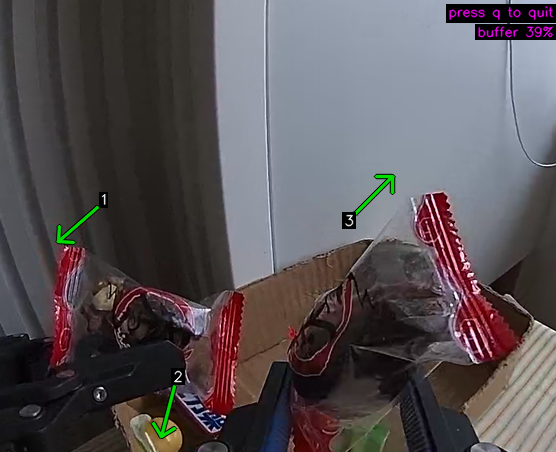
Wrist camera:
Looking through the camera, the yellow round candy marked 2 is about 20.7 cm away.
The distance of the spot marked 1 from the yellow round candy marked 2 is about 21.3 cm.
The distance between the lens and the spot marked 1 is 33.3 cm.
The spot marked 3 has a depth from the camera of 36.0 cm.
